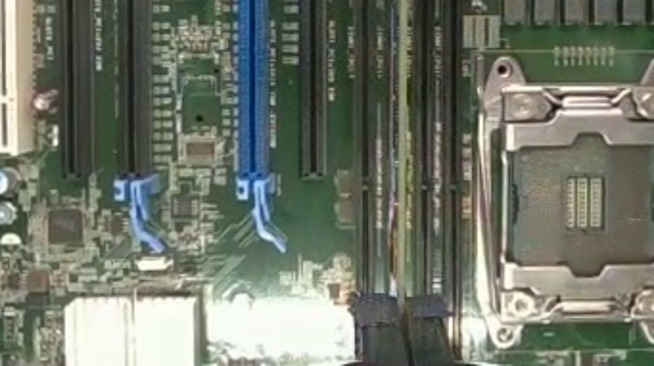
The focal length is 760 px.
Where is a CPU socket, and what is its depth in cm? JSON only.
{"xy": [585, 202], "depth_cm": 26.7}
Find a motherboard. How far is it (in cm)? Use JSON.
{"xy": [275, 62], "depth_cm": 26.5}
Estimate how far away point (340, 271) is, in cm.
26.8
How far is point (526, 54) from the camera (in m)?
0.268
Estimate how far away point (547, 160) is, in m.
0.266
